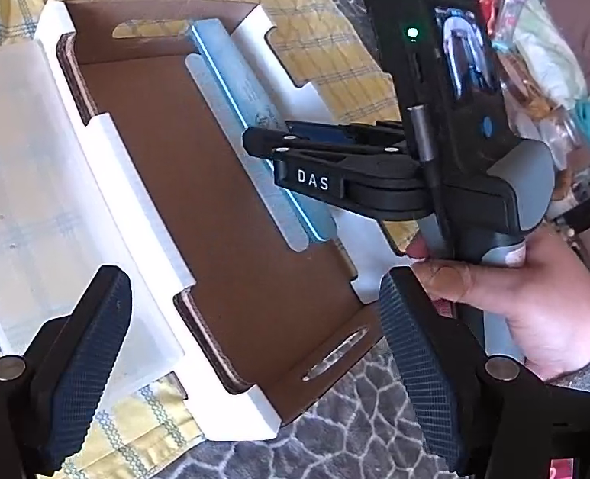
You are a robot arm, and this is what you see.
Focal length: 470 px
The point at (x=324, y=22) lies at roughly 19.5 inches from the camera.
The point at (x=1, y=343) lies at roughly 6.4 inches from the camera.
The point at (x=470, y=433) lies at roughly 2.9 inches from the camera.
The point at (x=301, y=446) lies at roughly 11.2 inches from the camera.
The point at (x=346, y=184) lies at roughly 8.0 inches from the camera.
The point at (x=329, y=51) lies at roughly 19.0 inches from the camera.
